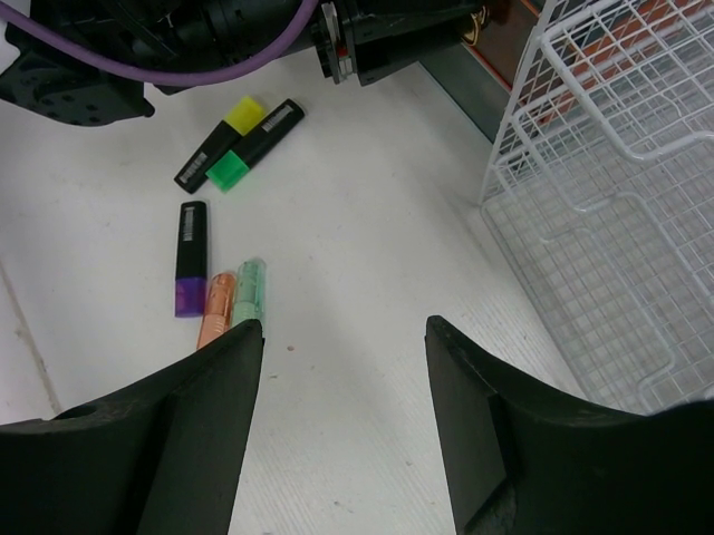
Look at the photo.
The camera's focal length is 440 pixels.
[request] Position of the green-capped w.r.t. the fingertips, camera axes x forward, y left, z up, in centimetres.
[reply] (25.0, 8.9, 13.5)
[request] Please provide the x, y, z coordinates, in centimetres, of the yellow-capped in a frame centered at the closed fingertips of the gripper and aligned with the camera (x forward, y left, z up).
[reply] (25.5, 13.0, 13.5)
